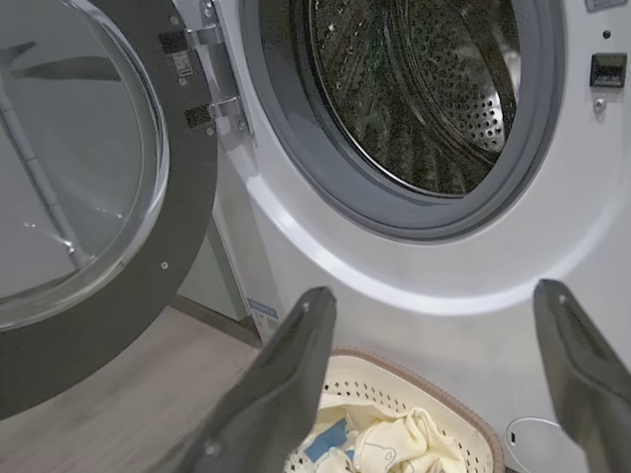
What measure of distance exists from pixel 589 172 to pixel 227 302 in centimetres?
61.6

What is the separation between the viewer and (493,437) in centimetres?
41.5

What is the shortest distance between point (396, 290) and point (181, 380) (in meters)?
0.490

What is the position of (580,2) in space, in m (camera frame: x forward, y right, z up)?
(0.263, 0.157, 0.143)

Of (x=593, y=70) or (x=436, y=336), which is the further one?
(x=436, y=336)

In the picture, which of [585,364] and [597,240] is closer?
[585,364]

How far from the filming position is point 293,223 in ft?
1.925

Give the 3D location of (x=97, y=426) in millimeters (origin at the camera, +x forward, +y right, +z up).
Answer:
(816, -319, -285)

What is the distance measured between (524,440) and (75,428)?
672mm

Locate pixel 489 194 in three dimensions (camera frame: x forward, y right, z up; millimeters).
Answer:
(375, 138, 34)

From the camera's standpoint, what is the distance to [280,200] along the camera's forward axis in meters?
0.590

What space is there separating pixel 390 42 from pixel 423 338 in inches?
16.28

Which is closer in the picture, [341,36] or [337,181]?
[337,181]

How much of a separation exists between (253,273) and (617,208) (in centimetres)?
50.0

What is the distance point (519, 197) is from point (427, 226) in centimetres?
10.7

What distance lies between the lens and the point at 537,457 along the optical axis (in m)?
0.469

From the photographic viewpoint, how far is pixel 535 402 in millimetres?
431

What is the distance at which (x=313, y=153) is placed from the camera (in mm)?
527

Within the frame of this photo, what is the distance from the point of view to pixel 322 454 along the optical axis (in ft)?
1.801

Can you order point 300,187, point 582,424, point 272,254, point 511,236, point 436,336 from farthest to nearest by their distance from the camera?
point 272,254 > point 300,187 > point 436,336 > point 511,236 > point 582,424

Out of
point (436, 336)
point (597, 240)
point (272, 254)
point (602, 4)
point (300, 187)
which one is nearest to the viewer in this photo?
point (602, 4)

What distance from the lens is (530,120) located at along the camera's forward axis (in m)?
0.320

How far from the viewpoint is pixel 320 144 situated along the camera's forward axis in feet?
1.759
